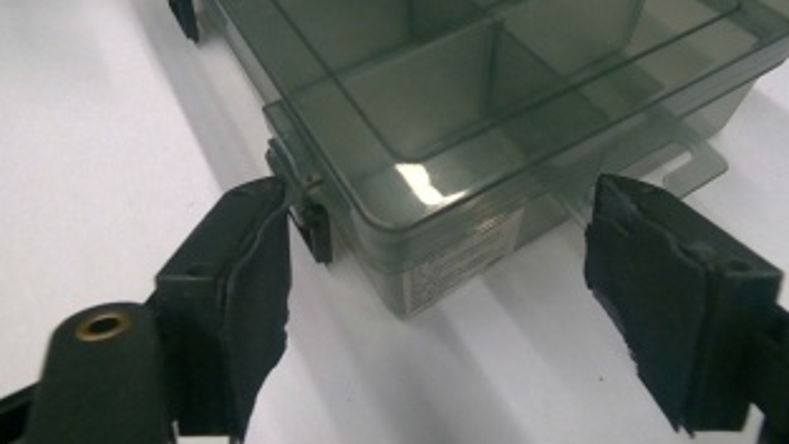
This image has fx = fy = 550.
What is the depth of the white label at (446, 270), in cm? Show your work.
Physical span ≈ 3.5 cm
Edges: (404, 296), (520, 226)
Span in pixels = √((520 - 404)² + (296 - 226)²) = 135 px
Depth = focal length · physical span / span in pixels = 550 · 3.5 / 135 = 14.3 cm
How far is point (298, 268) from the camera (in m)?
0.158
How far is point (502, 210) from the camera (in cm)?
12.2
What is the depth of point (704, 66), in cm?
13.5
